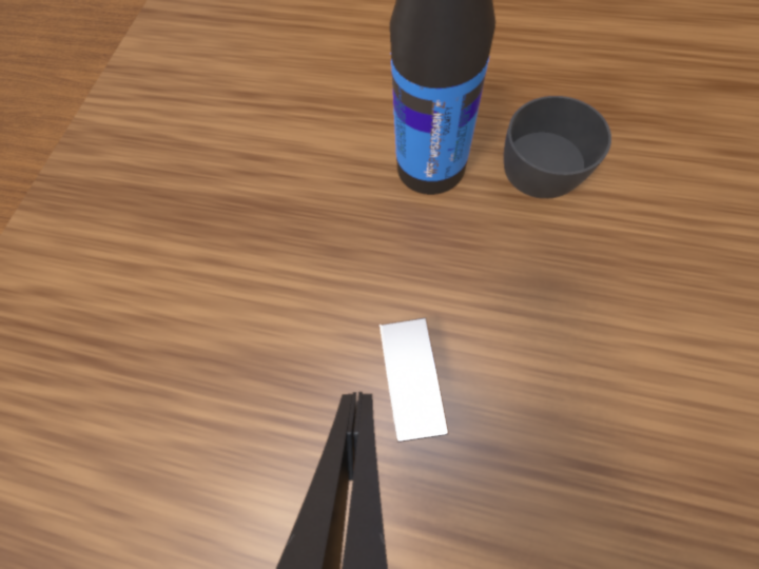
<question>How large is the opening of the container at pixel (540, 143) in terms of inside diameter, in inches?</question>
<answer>2.1 inches.</answer>
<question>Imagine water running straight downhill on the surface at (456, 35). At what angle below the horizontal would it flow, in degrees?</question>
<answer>71 degrees.</answer>
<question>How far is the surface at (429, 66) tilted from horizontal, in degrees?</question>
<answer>90 degrees.</answer>
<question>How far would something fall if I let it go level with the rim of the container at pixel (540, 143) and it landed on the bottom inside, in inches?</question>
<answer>1.0 inches.</answer>
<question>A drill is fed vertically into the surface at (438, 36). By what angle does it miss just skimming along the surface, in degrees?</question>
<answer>19 degrees.</answer>
